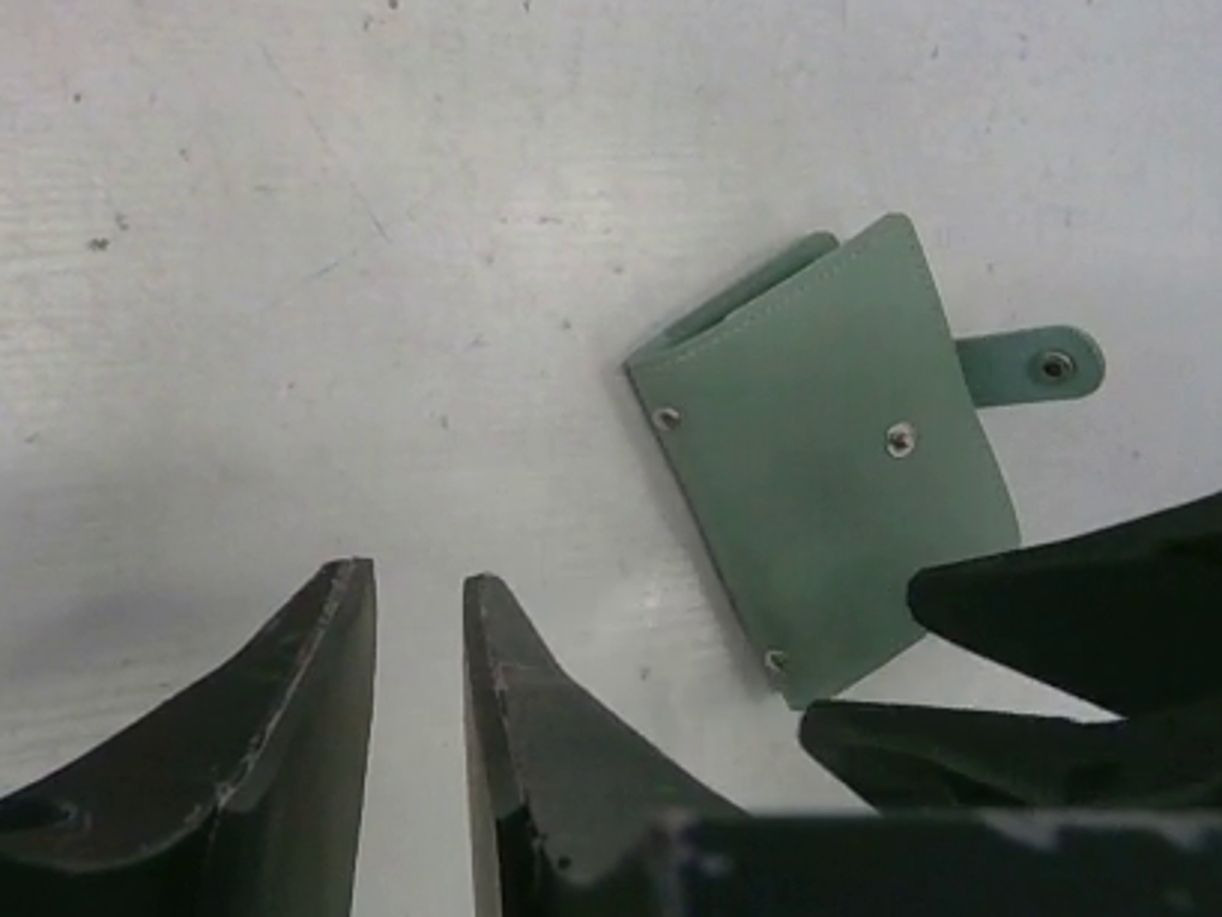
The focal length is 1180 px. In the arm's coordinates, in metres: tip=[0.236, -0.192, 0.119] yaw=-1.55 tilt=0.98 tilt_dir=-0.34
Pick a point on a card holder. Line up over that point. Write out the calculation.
Card holder: pixel (814, 401)
Where the gripper would land: (200, 544)
Gap right in the image ≈ 0.144 m
Gap up in the image ≈ 0.033 m
Image right, in the arm's axes = (cos(yaw), sin(yaw)) = (cos(-1.55), sin(-1.55)) = (0.021, -1.000)
Image up, in the arm's axes = (-sin(yaw), cos(yaw)) = (1.000, 0.021)
Move = gap right × image right + gap up × image up = 0.144 × (0.021, -1.000) + 0.033 × (1.000, 0.021) = (0.036, -0.143) m
New position = tip + move = (0.236, -0.192) + (0.036, -0.143) = (0.272, -0.335) m
Distance to move = √(0.036² + (-0.143)²) = 0.147 m
Lined up already (within 0.02 m)? 0.147 ≥ 0.02, so no
